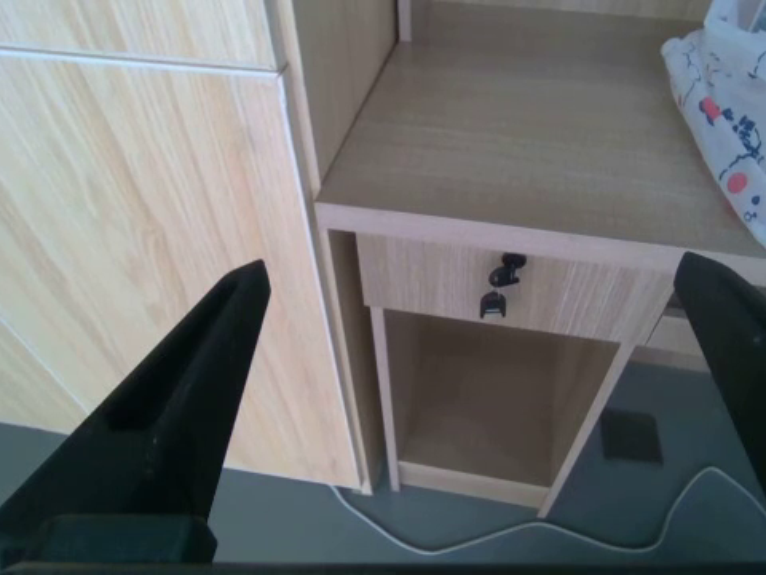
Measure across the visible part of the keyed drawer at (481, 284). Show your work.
Actual span ≈ 29.0 cm
Endpoints: (362, 269), (661, 309)
Span in pixels = √((661 − 362)² + (309 − 269)²) = 302 px
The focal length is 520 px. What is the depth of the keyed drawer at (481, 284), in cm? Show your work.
Distance from the camera = focal length × actual span / span in pixels = 520 × 29.0 / 302 = 49.9 cm
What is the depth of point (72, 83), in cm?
41.3
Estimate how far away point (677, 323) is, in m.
0.501
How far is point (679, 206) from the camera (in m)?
0.451
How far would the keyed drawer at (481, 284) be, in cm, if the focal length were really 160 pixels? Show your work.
Distance from the camera = focal length × actual span / span in pixels = 160 × 29.0 / 302 = 15.4 cm
